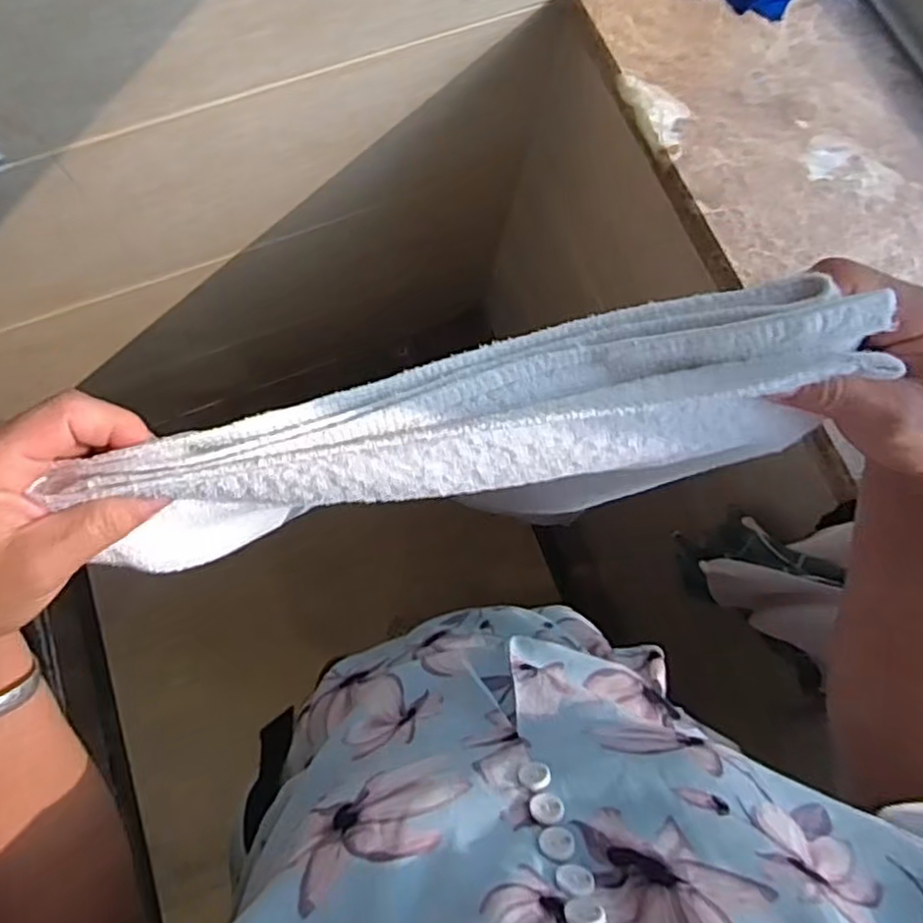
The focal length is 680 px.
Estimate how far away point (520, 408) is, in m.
0.263
